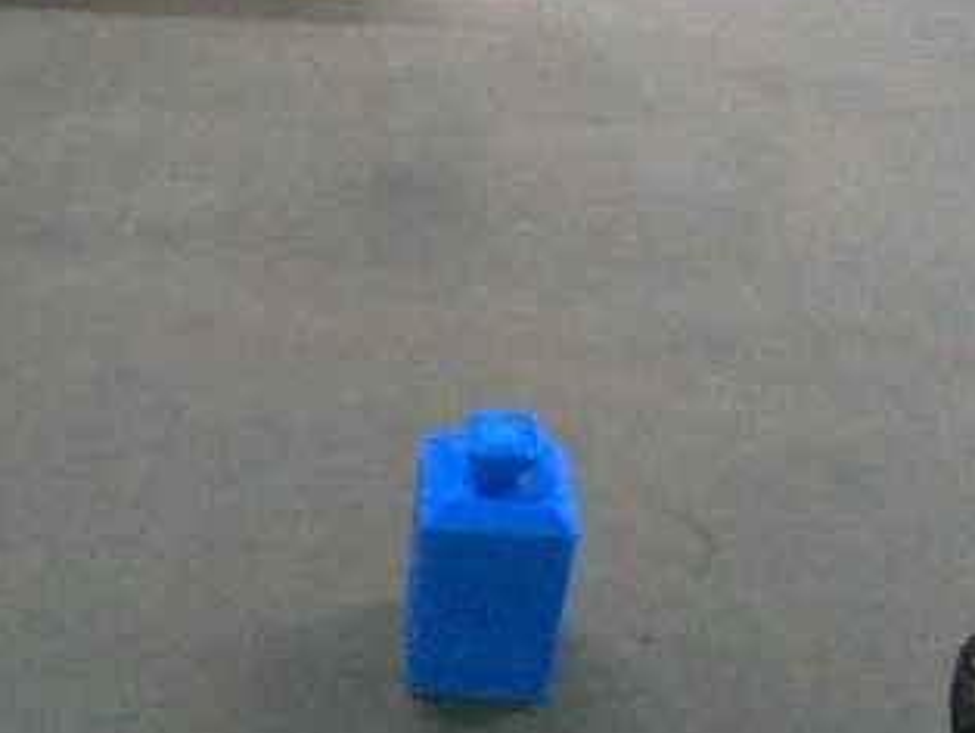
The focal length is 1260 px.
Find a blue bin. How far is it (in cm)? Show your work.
Position in the image: (492, 514)
Edge pixels: (414, 549), (572, 563)
Size in pixels = √((572 - 414)² + (563 - 549)²) = 159 px
Physical size ≈ 4.6 cm
Depth = focal length · physical size / size in pixels = 1260 · 4.6 / 159 = 36.5 cm
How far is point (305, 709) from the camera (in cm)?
39.2
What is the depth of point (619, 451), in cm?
52.0
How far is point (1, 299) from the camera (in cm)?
62.0
